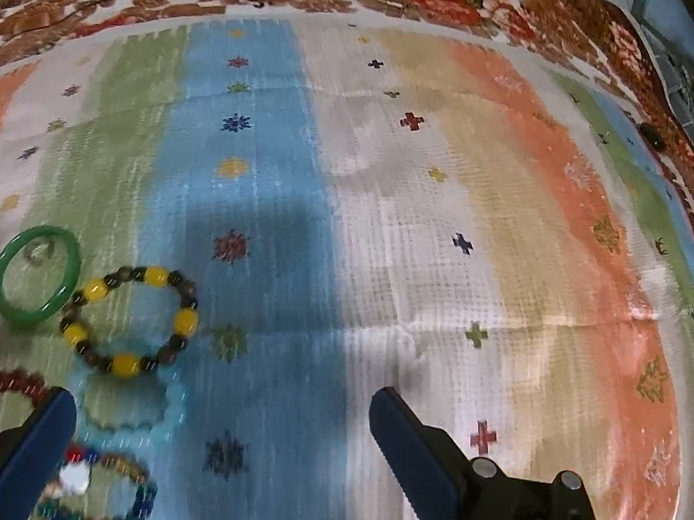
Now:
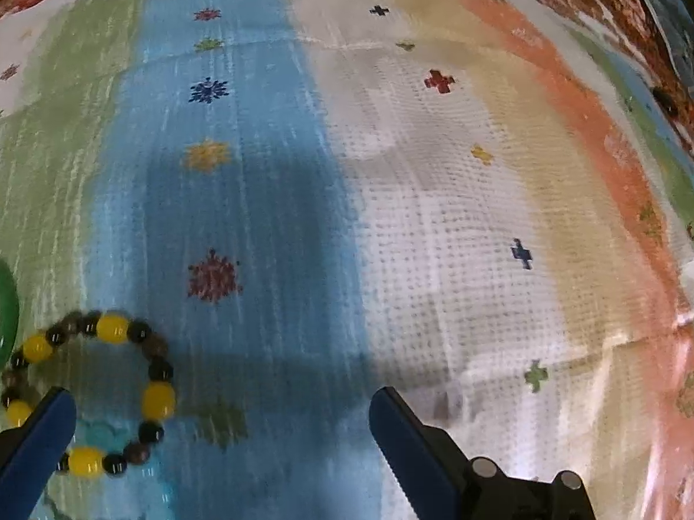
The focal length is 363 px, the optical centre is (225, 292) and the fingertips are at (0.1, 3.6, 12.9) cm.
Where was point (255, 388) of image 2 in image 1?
[255, 319]
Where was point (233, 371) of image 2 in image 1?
[240, 307]
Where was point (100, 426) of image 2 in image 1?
[138, 342]
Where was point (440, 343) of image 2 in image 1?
[391, 299]
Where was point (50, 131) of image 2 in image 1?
[113, 141]
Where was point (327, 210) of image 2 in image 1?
[312, 207]
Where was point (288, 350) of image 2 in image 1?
[280, 296]
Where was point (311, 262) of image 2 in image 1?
[300, 241]
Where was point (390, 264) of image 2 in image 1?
[356, 243]
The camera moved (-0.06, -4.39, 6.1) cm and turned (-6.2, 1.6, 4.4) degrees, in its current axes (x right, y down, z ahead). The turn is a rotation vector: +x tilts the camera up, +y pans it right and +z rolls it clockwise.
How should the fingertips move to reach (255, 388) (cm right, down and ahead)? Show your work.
In image 1: (255, 319)
Lens distortion: small
With the camera's turn undone = (255, 319) rotated by (6.2, -1.6, -4.4) degrees = (245, 278)
Shift in y = 278 − 388 = -110 px
Pixels from centre = 278 − 292 = -14 px
Depth = (focal length × move down − pixels from centre × move ahead) / shift = (363 × (-4.39) − (-14) × 6.1) / (-110) = (-1593.57 − (-85.4)) / (-110) = -1508.17 / (-110) = 13.7 cm
Right of the camera = (x − centre x) × depth / focal length = (255 − 225) × 13.7 / 363 = 1.1 cm
Down from the camera = (y − centre y) × depth / focal length = (388 − 292) × 13.7 / 363 = 3.6 cm
From the fingertips = (right, down, depth) − fingertips = (1.1, 3.6, 13.7) − (0.1, 3.6, 12.9) = (1.0, 0.0, 0.8) cm
If I closed now, would that point be between the fingertips? maybe
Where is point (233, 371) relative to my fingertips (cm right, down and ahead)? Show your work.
In image 1: (240, 307)
Lens distortion: small
With the camera's turn undone = (240, 307) rotated by (6.2, -1.6, -4.4) degrees = (229, 267)
Shift in y = 267 − 371 = -104 px
Pixels from centre = 267 − 292 = -25 px
Depth = (focal length × move down − pixels from centre × move ahead) / shift = (363 × (-4.39) − (-25) × 6.1) / (-104) = (-1593.57 − (-152.5)) / (-104) = -1441.07 / (-104) = 13.9 cm
Right of the camera = (x − centre x) × depth / focal length = (233 − 225) × 13.9 / 363 = 0.3 cm
Down from the camera = (y − centre y) × depth / focal length = (371 − 292) × 13.9 / 363 = 3.0 cm
From the fingertips = (right, down, depth) − fingertips = (0.3, 3.0, 13.9) − (0.1, 3.6, 12.9) = (0.2, -0.6, 1.0) cm
If I closed now, would that point be between the fingertips? maybe
